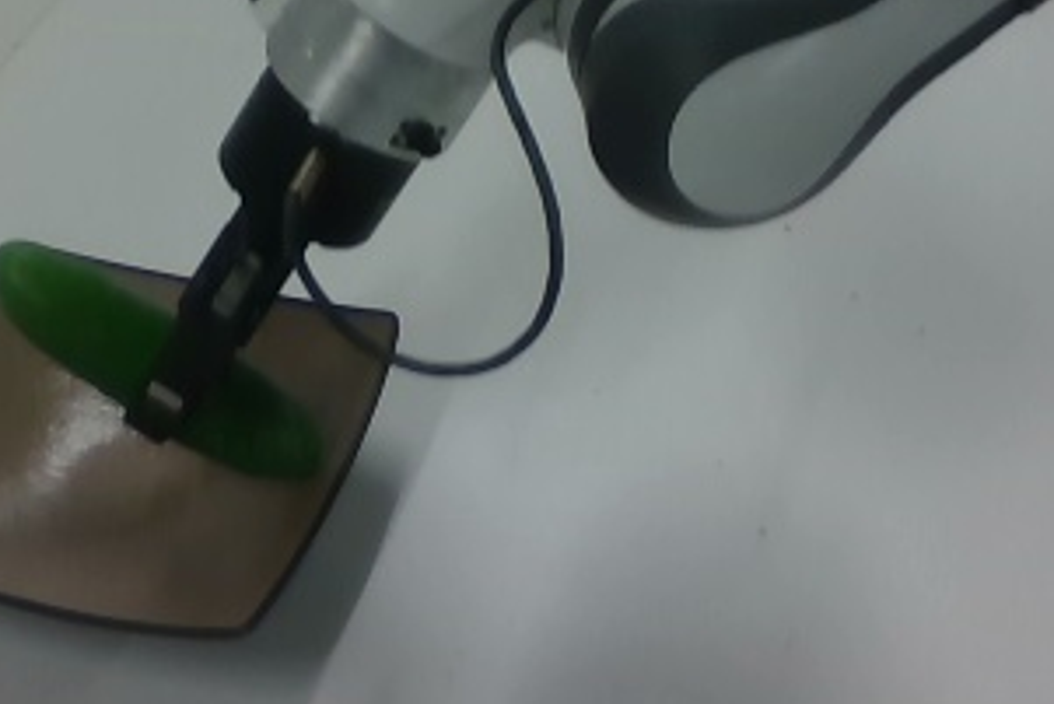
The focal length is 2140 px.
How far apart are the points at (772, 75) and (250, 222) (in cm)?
22.9
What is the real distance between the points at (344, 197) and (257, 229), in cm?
3.9
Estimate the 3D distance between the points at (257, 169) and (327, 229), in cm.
3.7
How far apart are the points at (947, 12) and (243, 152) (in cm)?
27.9
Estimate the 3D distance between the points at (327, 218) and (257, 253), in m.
0.03
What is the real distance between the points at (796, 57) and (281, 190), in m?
0.22
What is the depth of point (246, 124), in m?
0.86
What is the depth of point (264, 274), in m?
0.86
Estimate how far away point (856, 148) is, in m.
0.77
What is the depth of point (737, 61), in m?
0.74
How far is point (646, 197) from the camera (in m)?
0.78
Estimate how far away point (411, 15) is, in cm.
80.5
